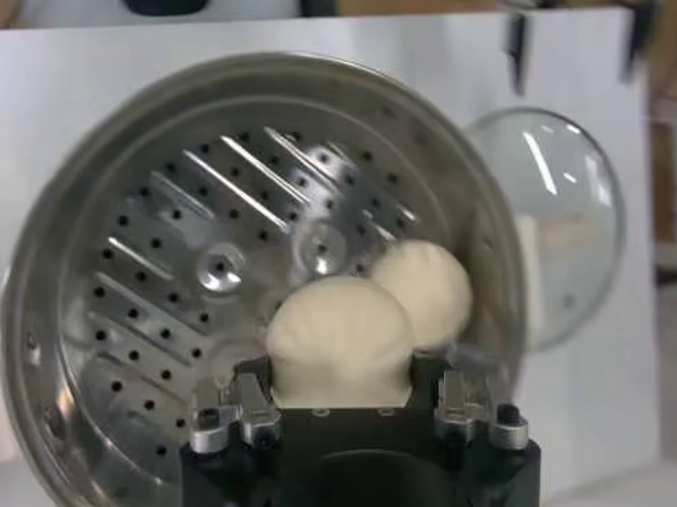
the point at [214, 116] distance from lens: 30 cm
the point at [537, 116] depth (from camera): 55 cm
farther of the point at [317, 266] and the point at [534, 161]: the point at [534, 161]
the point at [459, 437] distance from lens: 15 cm
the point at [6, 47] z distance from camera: 38 cm
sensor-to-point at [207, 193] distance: 30 cm
